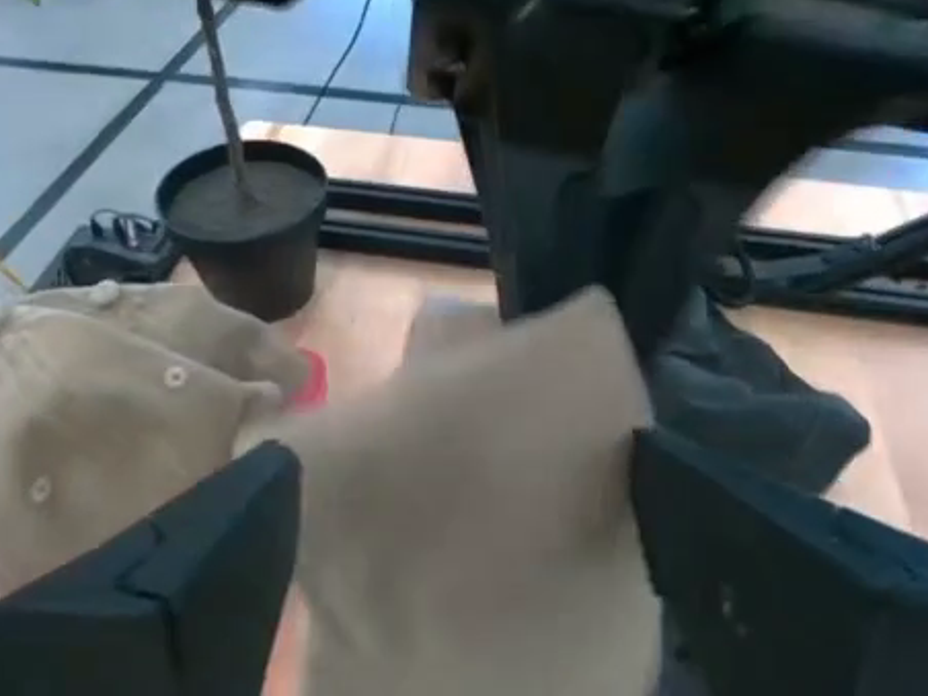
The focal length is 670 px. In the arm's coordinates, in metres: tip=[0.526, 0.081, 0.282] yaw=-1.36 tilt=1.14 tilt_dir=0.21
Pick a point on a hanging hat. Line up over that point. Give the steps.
Hanging hat: at (479, 469)
Where the gripper would land: (461, 449)
Gap right in the image ≈ 0.003 m
Gap up in the image ≈ -0.004 m
Image right, in the arm's axes = (cos(yaw), sin(yaw)) = (cos(-1.36), sin(-1.36)) = (0.209, -0.978)
Image up, in the arm's axes = (-sin(yaw), cos(yaw)) = (0.978, 0.209)
Move = gap right · image right + gap up · image up = 0.003 · (0.209, -0.978) + (-0.004) · (0.978, 0.209) = (-0.003, -0.004) m
Goal = tip + move = (0.526, 0.081) + (-0.003, -0.004) = (0.523, 0.077) m
Distance to move = √((-0.003)² + (-0.004)²) = 0.005 m
Lined up already (within 0.02 m)? 0.005 < 0.02, so yes
